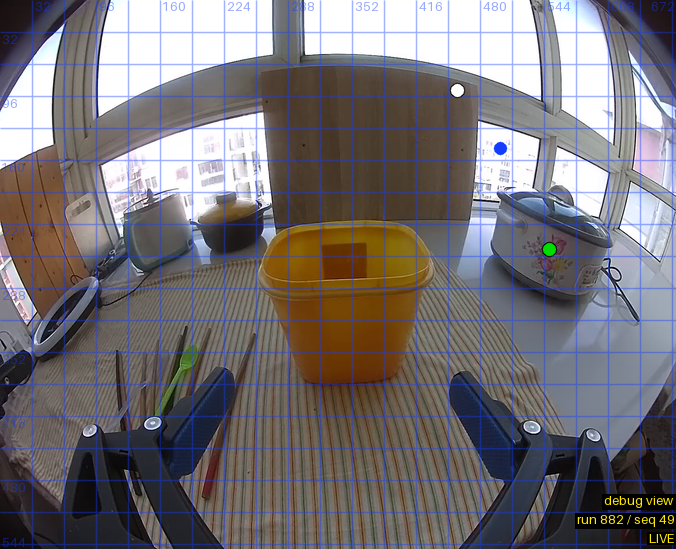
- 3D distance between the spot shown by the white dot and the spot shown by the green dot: 47.8 centimetres
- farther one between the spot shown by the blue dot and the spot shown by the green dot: the spot shown by the blue dot
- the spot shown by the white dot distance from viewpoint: 46.7 centimetres
